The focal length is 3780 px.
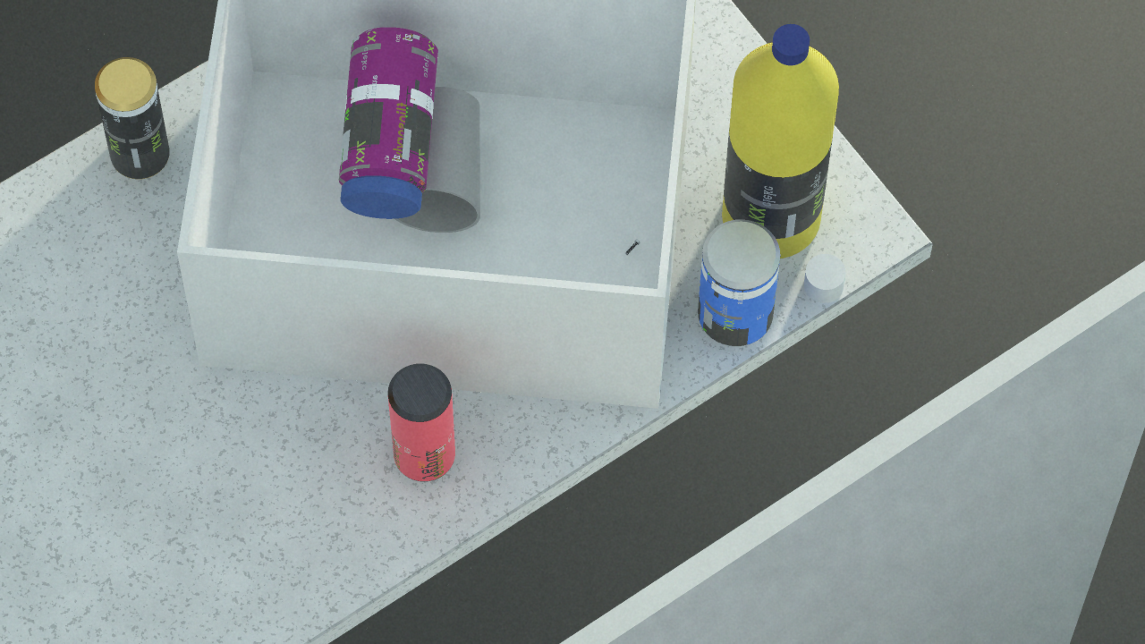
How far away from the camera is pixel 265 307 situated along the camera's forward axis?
3.16 m

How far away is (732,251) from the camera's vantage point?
319.9 cm

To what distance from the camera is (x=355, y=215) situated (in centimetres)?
334.6

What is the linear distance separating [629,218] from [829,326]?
0.80 m

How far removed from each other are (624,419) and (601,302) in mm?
201

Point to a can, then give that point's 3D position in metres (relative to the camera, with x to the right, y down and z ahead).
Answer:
(132, 117), at (-0.379, -0.176, 3.258)

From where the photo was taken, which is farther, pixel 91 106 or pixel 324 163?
pixel 91 106

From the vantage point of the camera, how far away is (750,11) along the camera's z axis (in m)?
4.28

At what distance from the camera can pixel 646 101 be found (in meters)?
3.38

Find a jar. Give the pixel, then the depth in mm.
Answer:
[387,122], 3215 mm

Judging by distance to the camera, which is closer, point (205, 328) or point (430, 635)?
point (205, 328)

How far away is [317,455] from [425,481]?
0.319 feet

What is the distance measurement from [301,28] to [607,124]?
28.9cm

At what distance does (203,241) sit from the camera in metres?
3.19

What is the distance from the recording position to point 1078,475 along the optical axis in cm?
316.7

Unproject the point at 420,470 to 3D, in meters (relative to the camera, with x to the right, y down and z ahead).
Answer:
(-0.129, 0.126, 3.212)

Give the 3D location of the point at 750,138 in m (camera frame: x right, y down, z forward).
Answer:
(0.149, -0.153, 3.152)

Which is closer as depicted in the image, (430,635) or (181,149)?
(181,149)

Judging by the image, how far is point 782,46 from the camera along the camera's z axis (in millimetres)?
3068
